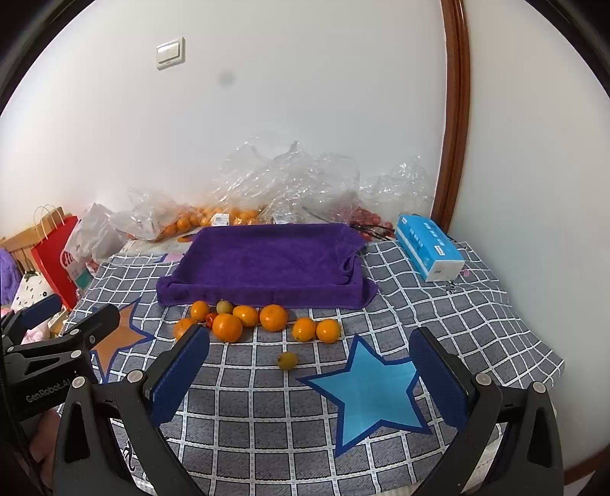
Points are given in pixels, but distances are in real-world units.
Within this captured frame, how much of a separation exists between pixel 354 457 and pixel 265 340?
199mm

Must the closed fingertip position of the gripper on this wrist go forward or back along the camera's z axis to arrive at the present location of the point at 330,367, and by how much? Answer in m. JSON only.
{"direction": "forward", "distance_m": 0.154}

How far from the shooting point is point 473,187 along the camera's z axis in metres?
0.521

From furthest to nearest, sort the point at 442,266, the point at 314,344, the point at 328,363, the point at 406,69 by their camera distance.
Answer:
1. the point at 406,69
2. the point at 442,266
3. the point at 314,344
4. the point at 328,363

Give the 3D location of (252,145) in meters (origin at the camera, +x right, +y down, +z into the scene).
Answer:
(-0.128, -0.255, 0.472)

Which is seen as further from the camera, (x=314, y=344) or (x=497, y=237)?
(x=497, y=237)

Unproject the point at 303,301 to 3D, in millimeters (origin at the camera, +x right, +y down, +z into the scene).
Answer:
(-9, 64, 361)

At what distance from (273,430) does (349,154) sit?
62.6 centimetres

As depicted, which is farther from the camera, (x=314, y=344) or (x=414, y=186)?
(x=414, y=186)

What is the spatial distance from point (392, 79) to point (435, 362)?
2.210ft

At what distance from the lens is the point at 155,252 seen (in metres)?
0.495

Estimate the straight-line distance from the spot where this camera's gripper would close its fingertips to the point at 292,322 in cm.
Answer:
22.6

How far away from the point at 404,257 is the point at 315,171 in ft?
0.802

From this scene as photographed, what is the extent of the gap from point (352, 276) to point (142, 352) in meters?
0.370

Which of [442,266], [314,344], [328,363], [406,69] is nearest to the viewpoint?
[328,363]

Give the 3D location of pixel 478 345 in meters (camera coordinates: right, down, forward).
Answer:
(0.263, 0.132, 0.280)

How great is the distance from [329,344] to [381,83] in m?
0.628

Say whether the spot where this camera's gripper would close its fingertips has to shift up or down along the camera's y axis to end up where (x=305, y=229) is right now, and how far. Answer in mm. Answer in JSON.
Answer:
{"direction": "up", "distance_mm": 104}

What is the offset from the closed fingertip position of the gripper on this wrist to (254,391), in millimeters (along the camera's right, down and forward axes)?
(-67, 120, 116)

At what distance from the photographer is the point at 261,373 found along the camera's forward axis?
0.895ft

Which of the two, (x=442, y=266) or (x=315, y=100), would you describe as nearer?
(x=442, y=266)

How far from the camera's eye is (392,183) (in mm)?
573

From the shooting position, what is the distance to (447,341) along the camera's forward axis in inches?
11.56

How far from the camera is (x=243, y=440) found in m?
0.198

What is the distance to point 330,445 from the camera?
0.198 meters

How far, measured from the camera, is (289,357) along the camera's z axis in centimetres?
27.7

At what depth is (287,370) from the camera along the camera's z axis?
0.917 feet
